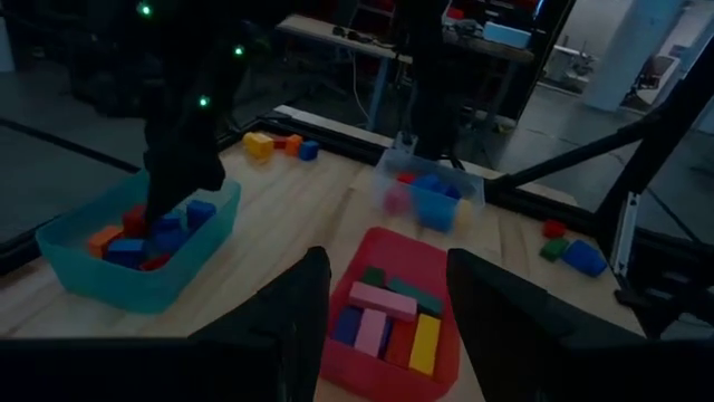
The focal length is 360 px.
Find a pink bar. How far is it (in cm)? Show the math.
Pixel: (368, 296)
Endpoints: (350, 291), (415, 311)
Apparent size = √((415 - 350)² + (311 - 291)²) = 68 px
True size ≈ 7.4 cm
Depth = focal length · true size / apparent size = 360 · 7.4 / 68 = 39.2 cm
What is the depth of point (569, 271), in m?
0.581
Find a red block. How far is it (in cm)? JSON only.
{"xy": [553, 228], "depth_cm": 65.6}
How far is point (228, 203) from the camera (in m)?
0.434
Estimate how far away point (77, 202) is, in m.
1.717
